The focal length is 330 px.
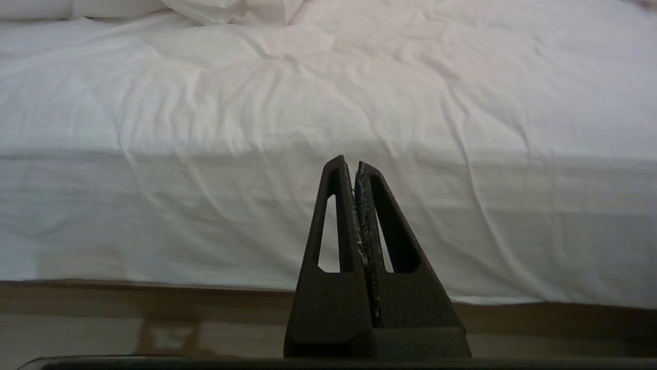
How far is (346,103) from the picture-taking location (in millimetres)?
353

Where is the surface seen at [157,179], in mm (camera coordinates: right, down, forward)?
(-191, -9, 370)

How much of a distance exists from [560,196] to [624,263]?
0.428 feet

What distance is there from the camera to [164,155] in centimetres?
35.6

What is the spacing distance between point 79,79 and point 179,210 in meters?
0.203

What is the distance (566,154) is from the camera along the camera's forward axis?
33.6cm

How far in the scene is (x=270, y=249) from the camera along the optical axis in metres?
0.411

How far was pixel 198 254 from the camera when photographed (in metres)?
0.434

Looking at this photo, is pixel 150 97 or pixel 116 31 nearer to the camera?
pixel 150 97

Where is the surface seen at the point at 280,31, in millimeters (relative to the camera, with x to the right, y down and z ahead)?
(-75, -238, 506)

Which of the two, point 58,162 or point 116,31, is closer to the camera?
point 58,162

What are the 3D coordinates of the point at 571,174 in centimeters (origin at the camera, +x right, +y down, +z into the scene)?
(25.1, -1.3, 34.1)

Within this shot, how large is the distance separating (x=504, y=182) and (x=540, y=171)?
0.038 m

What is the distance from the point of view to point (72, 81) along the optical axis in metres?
0.398

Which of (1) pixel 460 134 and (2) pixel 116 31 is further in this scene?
(2) pixel 116 31

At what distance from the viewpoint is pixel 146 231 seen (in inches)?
16.42

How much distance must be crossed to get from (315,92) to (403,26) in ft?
0.825

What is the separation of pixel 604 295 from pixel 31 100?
0.732 metres

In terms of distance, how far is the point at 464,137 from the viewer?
0.333 m

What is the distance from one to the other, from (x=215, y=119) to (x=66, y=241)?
287mm

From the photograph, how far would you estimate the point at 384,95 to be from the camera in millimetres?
359
